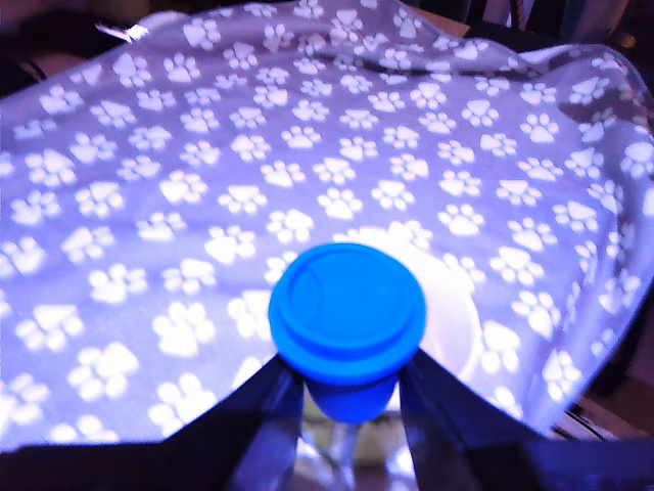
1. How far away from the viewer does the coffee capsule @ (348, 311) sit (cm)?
9.9 cm
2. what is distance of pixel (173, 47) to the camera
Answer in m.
0.441 m
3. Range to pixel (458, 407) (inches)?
3.4 in
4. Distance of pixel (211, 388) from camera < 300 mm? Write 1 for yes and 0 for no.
1
